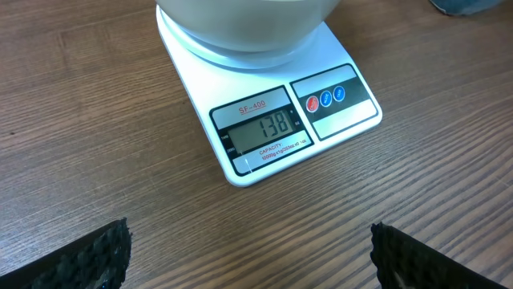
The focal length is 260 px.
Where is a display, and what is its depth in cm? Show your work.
Position in the image: (266, 128)
Edges: (232, 142), (290, 119)
Size in the image = sqrt((290 - 232)**2 + (142 - 119)**2) = 62 px
Actual size ~ 5.0 cm
Distance from the camera = focal length * actual size / size in the image = 260 * 5.0 / 62 = 21.0 cm
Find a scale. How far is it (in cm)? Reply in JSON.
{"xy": [284, 101], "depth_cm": 21.1}
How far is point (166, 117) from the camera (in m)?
0.21
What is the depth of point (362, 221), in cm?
20.7
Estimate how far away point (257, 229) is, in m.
0.19
